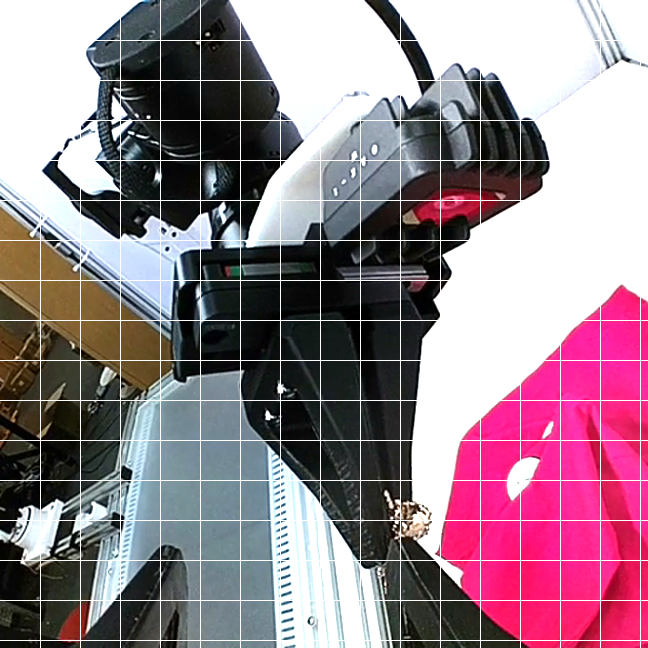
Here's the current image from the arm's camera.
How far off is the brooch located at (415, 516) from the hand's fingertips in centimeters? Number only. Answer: 5.4
